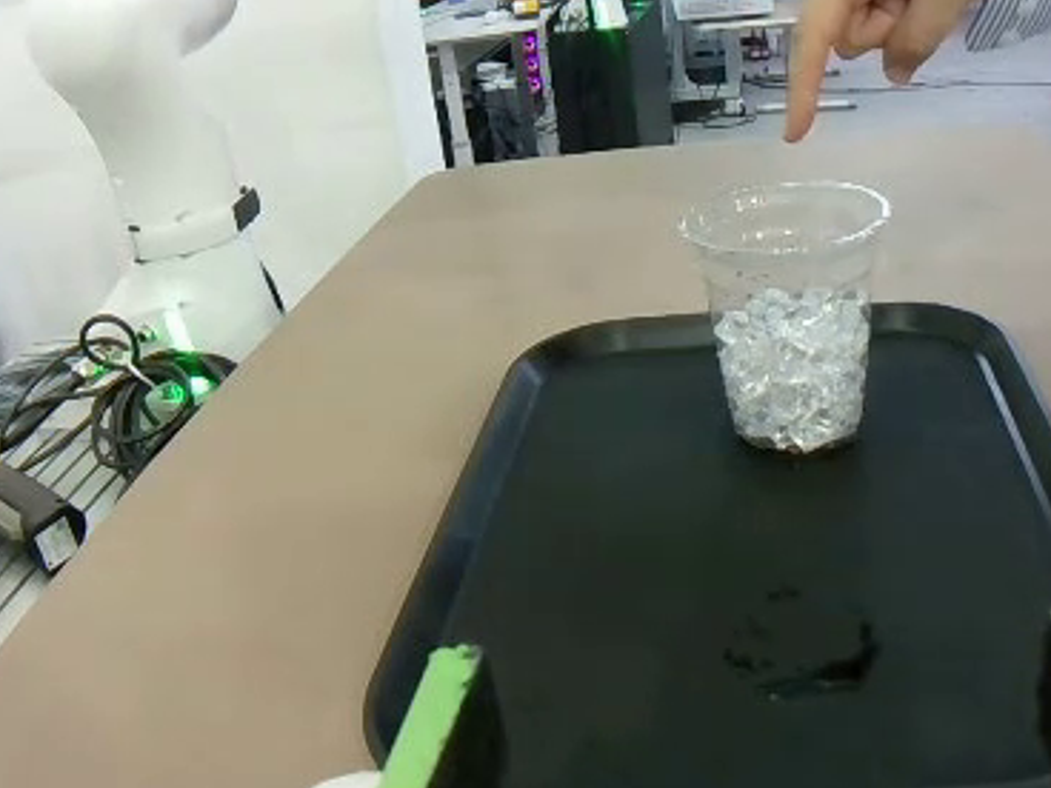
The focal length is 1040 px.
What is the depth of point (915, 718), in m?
0.29
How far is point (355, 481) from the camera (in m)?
0.47
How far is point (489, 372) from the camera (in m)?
0.56
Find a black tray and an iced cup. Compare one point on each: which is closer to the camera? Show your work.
Black tray: at (729, 635), depth ≈ 34.5 cm
Iced cup: at (781, 292), depth ≈ 40.6 cm
Depths: 34.5 < 40.6
Closer to the camera: black tray
